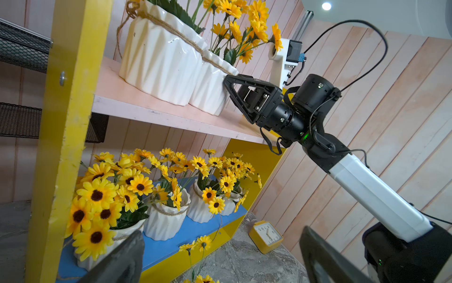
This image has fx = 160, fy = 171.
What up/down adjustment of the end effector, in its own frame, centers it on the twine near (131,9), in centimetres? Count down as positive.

-13.6

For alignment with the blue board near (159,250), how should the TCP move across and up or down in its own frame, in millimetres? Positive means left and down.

[123, 225]

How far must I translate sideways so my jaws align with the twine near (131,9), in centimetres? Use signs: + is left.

10.5

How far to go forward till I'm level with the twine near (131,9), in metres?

0.168

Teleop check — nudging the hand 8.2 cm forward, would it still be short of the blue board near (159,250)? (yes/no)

Yes

